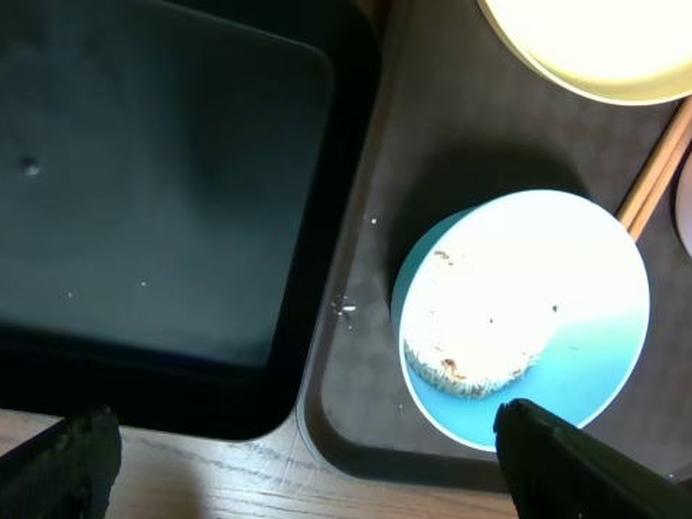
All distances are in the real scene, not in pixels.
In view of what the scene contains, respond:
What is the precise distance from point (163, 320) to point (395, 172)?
0.443 feet

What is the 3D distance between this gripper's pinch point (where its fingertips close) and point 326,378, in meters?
0.154

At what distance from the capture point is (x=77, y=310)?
0.688 feet

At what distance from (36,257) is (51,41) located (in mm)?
95

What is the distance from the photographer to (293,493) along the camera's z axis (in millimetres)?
258

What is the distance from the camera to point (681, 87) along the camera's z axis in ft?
0.811

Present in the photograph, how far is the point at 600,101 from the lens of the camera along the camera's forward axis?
23.7 centimetres

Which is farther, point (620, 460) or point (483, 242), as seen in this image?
point (483, 242)

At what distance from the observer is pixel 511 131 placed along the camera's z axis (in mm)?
245

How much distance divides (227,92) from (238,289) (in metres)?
0.092

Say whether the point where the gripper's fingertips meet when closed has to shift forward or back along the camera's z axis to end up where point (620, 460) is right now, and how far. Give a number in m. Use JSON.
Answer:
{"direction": "back", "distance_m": 0.024}

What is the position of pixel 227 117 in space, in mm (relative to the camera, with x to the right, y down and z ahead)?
(-55, -65, 211)

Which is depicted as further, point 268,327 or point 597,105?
point 597,105

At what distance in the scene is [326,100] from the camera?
0.220m

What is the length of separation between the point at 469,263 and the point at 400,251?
0.114 feet

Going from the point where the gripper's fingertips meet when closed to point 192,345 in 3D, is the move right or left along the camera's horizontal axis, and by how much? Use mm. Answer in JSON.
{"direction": "left", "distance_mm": 67}

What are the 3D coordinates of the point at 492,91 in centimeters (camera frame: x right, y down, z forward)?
(7.2, -8.3, 23.9)

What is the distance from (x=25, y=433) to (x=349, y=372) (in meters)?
0.166

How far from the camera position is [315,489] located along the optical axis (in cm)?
26.1

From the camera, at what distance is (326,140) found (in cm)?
22.2

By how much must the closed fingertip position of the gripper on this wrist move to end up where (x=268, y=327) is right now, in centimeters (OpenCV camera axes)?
(-3.0, 0.0, 13.9)

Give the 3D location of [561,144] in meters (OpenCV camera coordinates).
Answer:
(0.111, -0.060, 0.253)

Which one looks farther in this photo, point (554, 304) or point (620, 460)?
point (554, 304)

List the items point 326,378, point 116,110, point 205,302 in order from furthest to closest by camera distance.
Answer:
point 326,378
point 205,302
point 116,110

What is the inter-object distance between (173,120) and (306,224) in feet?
0.254

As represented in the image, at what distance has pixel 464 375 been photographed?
0.248m

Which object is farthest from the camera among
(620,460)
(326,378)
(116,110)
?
(326,378)
